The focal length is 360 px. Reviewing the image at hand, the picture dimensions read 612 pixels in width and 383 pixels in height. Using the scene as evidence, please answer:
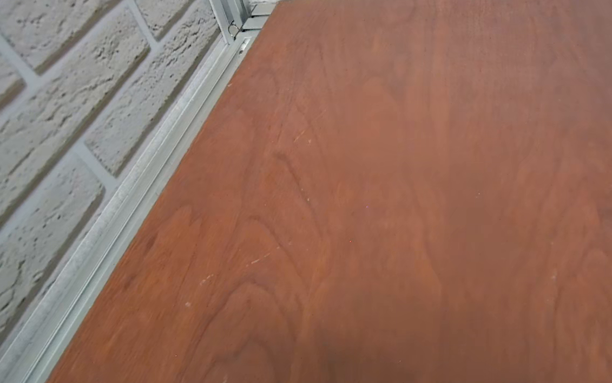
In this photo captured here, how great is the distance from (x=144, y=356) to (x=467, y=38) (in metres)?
0.31

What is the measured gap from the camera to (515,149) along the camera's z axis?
0.701ft

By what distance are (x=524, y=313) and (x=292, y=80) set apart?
0.778 ft

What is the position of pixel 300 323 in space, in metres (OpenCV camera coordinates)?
(-0.002, 0.062, 0.183)

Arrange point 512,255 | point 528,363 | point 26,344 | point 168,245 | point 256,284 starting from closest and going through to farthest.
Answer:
point 528,363 → point 512,255 → point 256,284 → point 168,245 → point 26,344

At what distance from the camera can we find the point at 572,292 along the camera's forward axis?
158 millimetres

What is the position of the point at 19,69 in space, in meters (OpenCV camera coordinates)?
(-0.184, -0.075, 0.255)

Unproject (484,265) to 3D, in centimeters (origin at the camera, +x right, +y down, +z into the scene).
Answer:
(9.1, 3.5, 17.6)

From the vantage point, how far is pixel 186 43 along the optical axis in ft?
1.32

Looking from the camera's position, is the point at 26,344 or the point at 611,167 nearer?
the point at 611,167

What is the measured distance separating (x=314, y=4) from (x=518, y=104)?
24.1cm

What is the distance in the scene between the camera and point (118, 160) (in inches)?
13.05

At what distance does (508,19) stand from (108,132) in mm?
350

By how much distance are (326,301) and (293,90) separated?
179 millimetres

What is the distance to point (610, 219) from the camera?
173 mm

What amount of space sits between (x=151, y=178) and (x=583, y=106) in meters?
0.33

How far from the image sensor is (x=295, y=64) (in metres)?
0.33

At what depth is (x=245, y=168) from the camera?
262mm

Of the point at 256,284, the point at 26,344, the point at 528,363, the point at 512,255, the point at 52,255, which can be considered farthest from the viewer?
the point at 52,255

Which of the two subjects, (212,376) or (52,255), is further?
(52,255)

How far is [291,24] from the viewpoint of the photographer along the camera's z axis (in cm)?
37.2

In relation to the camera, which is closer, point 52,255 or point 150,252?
point 150,252

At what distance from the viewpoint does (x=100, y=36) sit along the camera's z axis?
0.31 metres
